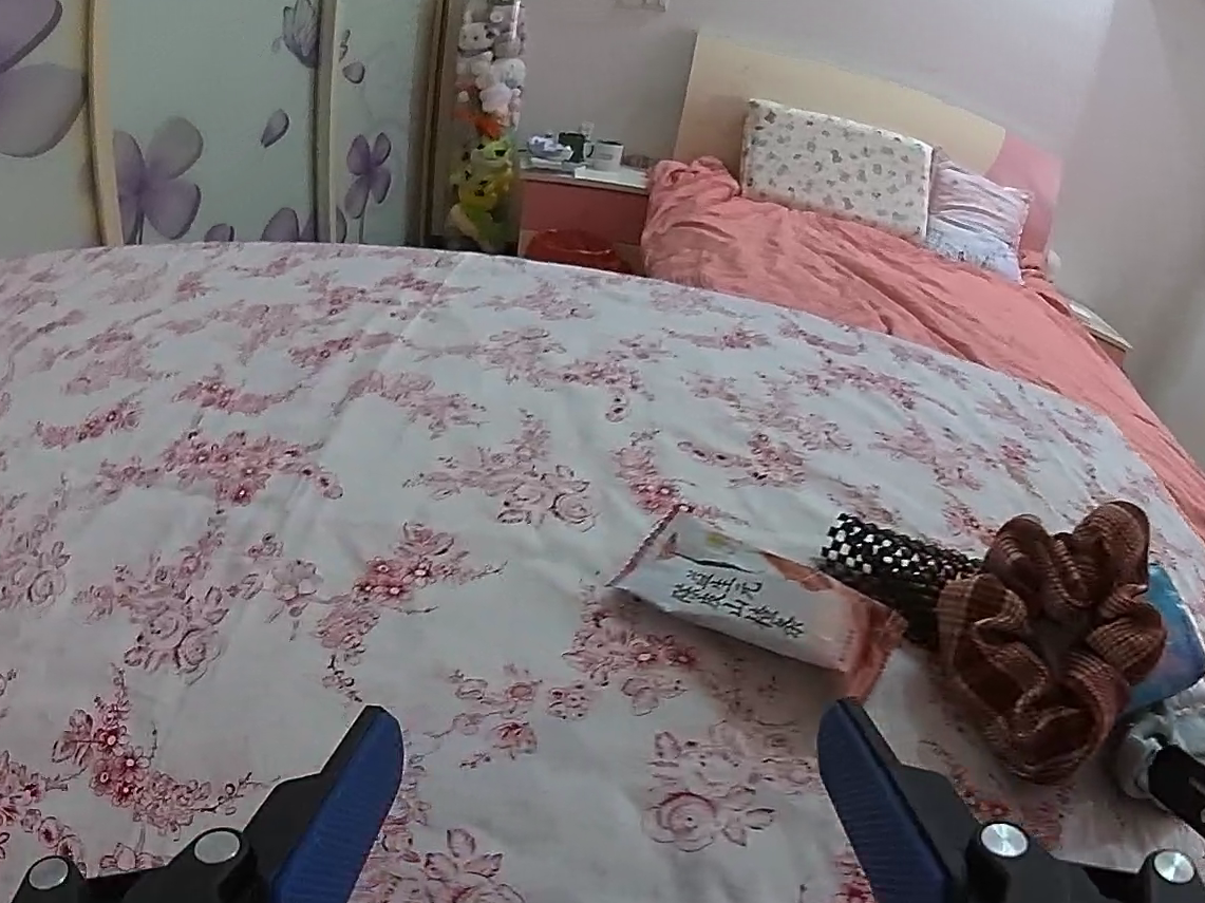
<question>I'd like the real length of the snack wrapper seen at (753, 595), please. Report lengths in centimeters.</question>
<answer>Somewhere around 9.2 centimeters.</answer>
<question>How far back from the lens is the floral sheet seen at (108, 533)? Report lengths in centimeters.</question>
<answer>I'd say 19.2 centimeters.</answer>
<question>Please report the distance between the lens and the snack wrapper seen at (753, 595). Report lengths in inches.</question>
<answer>It's 7.8 inches away.</answer>
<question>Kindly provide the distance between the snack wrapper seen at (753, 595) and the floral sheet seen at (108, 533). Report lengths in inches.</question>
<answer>Estimated: 9.2 inches.</answer>
